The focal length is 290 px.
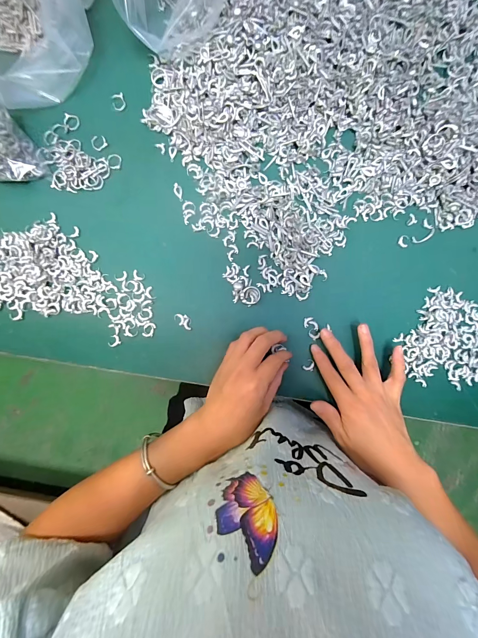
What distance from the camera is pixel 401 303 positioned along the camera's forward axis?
339 mm

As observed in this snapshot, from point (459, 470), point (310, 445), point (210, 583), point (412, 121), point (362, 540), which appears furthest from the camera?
point (459, 470)

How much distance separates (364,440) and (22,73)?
0.547m

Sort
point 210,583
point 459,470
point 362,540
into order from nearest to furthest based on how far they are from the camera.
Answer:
point 210,583
point 362,540
point 459,470

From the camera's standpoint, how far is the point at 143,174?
340mm

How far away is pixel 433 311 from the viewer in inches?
13.05

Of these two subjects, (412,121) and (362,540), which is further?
(412,121)

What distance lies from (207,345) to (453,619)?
0.267 meters

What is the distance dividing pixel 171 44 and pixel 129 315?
317 millimetres

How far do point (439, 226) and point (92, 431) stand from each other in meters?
1.199

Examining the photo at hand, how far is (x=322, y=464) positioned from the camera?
0.232 m

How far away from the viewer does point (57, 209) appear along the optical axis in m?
0.337

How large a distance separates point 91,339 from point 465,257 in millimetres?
450

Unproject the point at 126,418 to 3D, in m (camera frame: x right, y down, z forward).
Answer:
(-0.415, 0.366, 1.055)

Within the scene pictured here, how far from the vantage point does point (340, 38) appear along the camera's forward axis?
322mm

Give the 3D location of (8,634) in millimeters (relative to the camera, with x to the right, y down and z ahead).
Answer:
(-127, 174, 158)

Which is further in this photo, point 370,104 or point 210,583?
point 370,104

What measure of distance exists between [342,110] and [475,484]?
1.284m

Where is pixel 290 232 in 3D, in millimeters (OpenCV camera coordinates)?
(60, -100, 330)

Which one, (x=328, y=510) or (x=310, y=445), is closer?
(x=328, y=510)

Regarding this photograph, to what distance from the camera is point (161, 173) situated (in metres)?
0.339

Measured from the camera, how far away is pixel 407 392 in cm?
33.2

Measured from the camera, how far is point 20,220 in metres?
0.337
